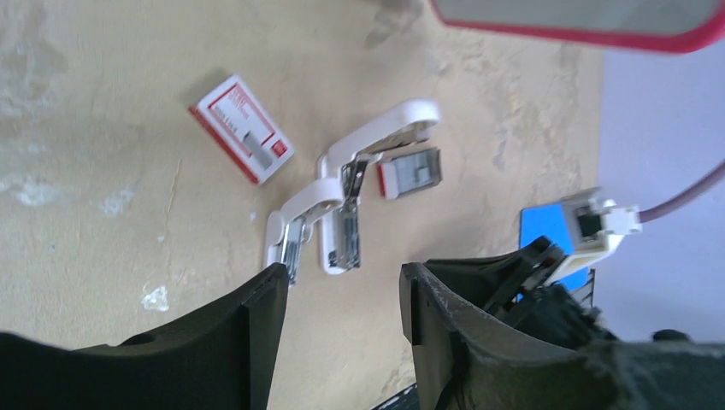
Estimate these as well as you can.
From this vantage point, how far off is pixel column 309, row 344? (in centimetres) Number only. 32.7
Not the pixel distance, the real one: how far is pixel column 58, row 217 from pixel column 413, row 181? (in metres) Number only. 0.284
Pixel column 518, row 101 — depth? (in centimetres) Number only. 50.5
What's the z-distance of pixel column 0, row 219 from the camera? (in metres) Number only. 0.192
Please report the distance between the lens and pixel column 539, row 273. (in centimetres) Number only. 27.9
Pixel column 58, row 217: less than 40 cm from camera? Yes.
